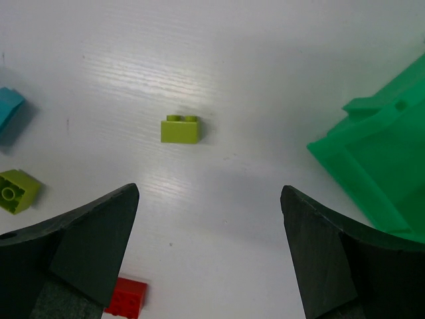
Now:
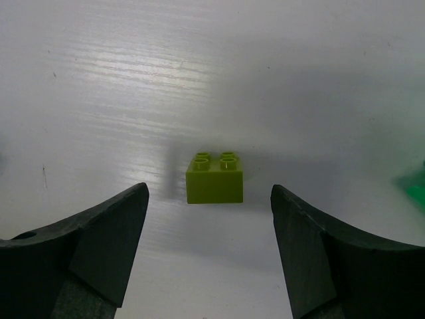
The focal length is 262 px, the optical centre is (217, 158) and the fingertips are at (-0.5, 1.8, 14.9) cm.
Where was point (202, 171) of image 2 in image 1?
[172, 121]
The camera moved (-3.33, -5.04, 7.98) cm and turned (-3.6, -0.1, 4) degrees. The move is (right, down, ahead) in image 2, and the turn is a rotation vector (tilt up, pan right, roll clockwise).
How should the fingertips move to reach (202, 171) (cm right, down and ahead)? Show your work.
Match in image 1: (172, 121)
Lens distortion: small
Without the rotation = (172, 121) rotated by (3.6, 0.1, -4) degrees = (169, 107)
Shift in y = 107 - 171 = -64 px
Pixels from centre = 107 - 158 = -51 px
Depth = (focal length * move down - pixels from centre * move ahead) / shift = (262 * (-5.04) - (-51) * 7.98) / (-64) = (-1320.48 - (-406.98)) / (-64) = -913.5 / (-64) = 14.3 cm
Right of the camera = (x - centre x) * depth / focal length = (202 - 217) * 14.3 / 262 = -0.8 cm
Down from the camera = (y - centre y) * depth / focal length = (171 - 158) * 14.3 / 262 = 0.7 cm
From the fingertips = (right, down, depth) - fingertips = (-0.8, 0.7, 14.3) - (-0.5, 1.8, 14.9) = (-0.3, -1.1, -0.6) cm
If I closed now, would that point be between the fingertips? maybe
